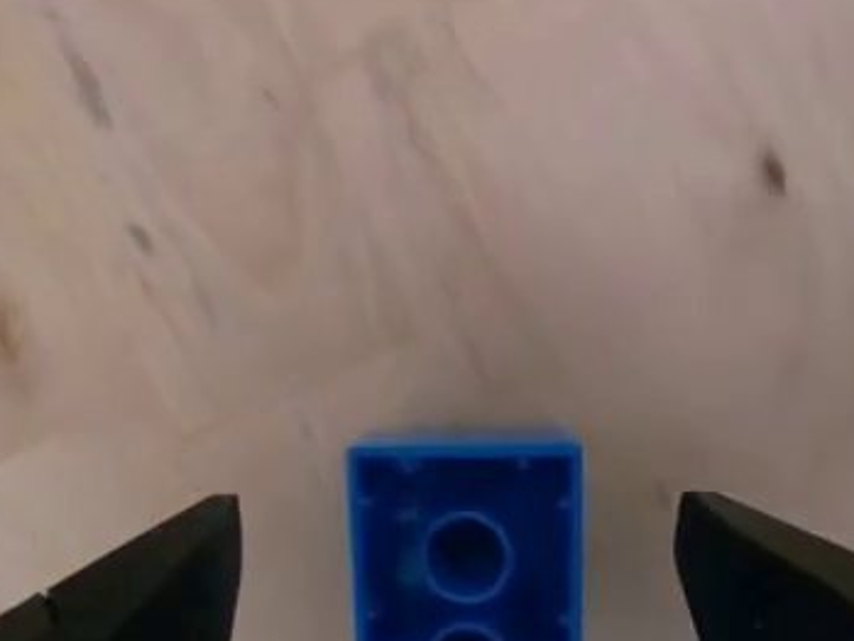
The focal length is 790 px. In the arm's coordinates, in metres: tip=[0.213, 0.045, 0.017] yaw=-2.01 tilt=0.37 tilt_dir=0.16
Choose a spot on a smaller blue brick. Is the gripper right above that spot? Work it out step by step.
Smaller blue brick: at (466, 502)
Going straight down, the gripper lands at: (459, 521)
Gap right in the image ≈ 0.001 m
Gap up in the image ≈ 0.003 m
Image right, in the arm's axes = (cos(yaw), sin(yaw)) = (cos(-2.01), sin(-2.01)) = (-0.425, -0.905)
Image up, in the arm's axes = (-sin(yaw), cos(yaw)) = (0.905, -0.425)
Move = gap right * image right + gap up * image up = 0.001 * (-0.425, -0.905) + 0.003 * (0.905, -0.425) = (0.002, -0.002) m
New position = tip + move = (0.213, 0.045) + (0.002, -0.002) = (0.215, 0.043) m
Length of the move = sqrt(0.002^2 + (-0.002)^2) = 0.003 m
Lined up (within 0.02 m)? 0.003 < 0.02, so yes
